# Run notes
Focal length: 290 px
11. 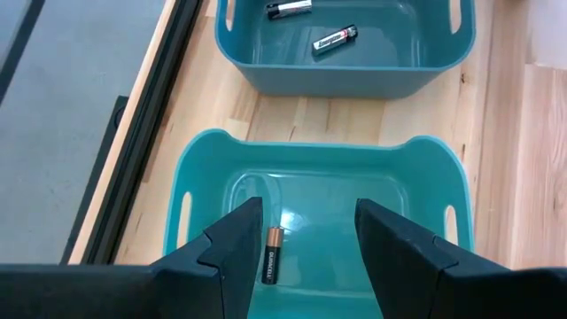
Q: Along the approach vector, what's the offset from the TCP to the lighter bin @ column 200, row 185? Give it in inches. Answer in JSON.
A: {"answer_in": 4.8}
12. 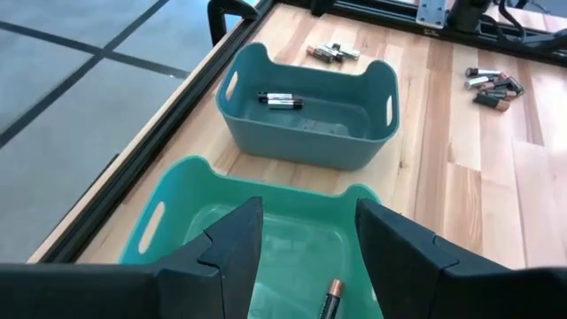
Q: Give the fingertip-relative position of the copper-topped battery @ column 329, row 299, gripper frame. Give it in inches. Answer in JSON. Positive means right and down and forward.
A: {"right_in": 1.2, "down_in": 6.4, "forward_in": 4.6}
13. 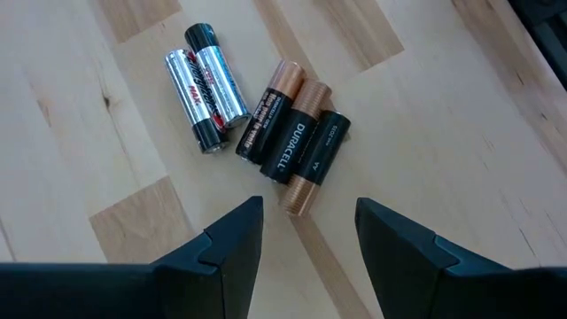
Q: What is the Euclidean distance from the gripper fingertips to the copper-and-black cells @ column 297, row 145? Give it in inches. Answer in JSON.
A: {"answer_in": 1.2}
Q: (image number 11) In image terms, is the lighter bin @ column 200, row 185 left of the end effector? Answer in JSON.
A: {"answer": true}
